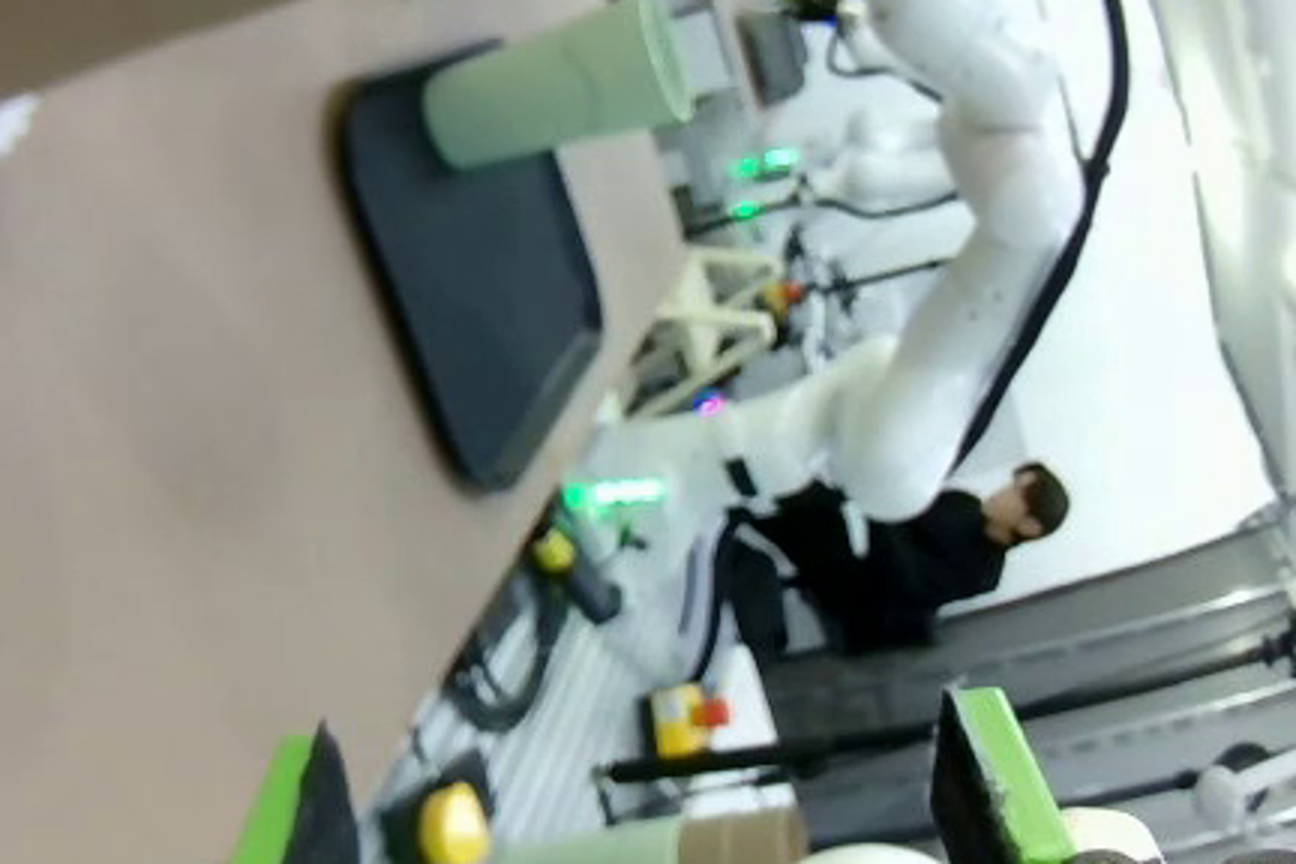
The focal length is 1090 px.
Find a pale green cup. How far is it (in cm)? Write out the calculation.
Location: (598, 73)
Opposite edges: (538, 33), (568, 143)
Apparent size = √((568 − 538)² + (143 − 33)²) = 114 px
True size ≈ 7.1 cm
Distance = focal length × true size ÷ apparent size = 1090 × 7.1 ÷ 114 = 67.9 cm
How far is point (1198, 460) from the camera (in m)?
3.844
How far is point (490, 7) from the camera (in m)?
0.861
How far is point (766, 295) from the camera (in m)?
2.559
